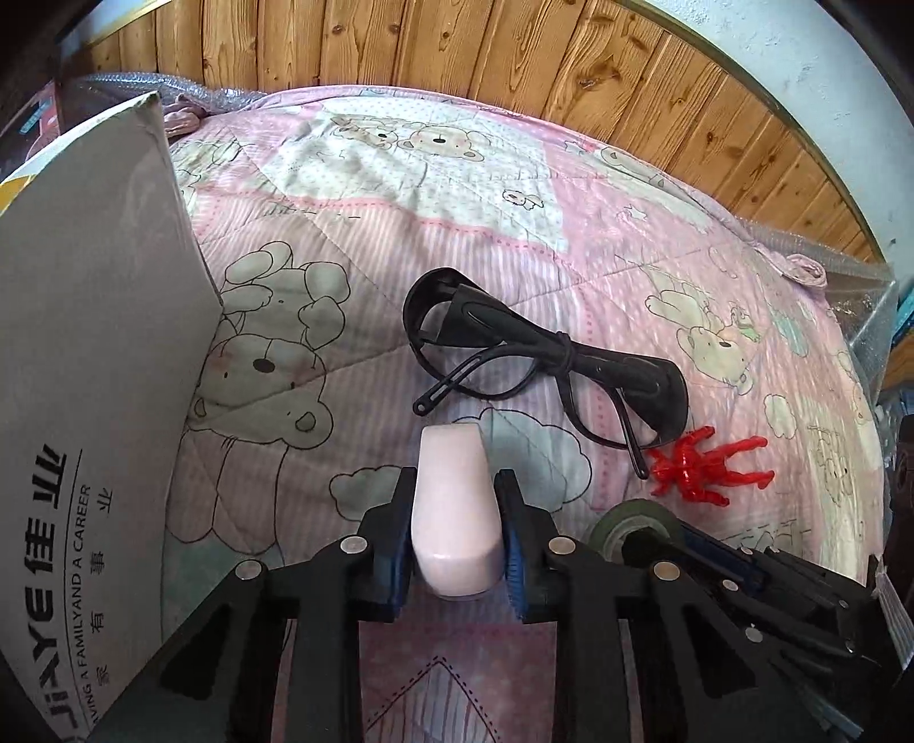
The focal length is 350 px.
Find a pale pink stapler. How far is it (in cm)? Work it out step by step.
Position in the image: (453, 514)
Edges: (412, 516), (497, 506)
Apparent span = sqrt((497 - 412)**2 + (516 - 506)**2) = 86 px
Physical span ~ 2.3 cm
Distance = focal length * physical span / apparent span = 350 * 2.3 / 86 = 9.4 cm
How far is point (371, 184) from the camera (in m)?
0.218
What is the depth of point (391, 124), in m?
0.275
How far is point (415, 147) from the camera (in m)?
0.259
